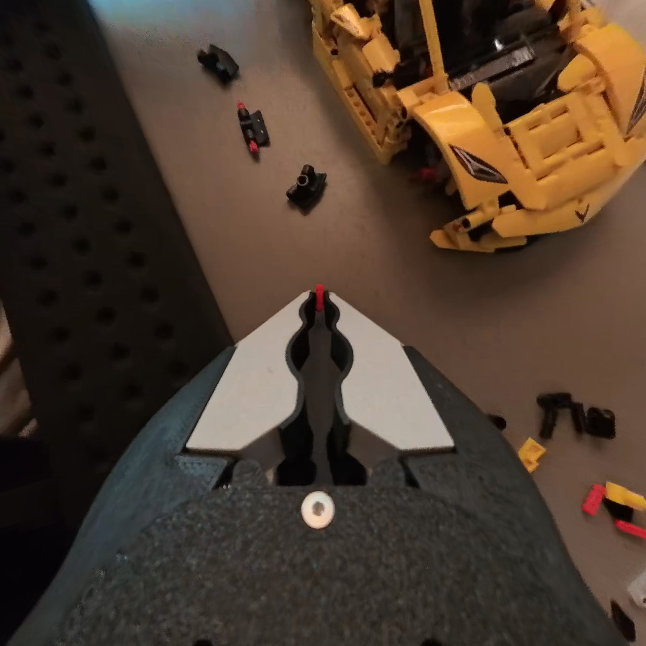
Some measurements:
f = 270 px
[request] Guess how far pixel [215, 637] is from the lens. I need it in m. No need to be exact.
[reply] 0.04 meters
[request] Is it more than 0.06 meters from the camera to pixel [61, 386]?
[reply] yes
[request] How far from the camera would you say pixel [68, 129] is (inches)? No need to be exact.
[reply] 6 inches
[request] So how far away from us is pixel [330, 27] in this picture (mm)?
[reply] 170 millimeters
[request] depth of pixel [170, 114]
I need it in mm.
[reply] 184 millimeters
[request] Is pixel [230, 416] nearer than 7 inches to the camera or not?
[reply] yes
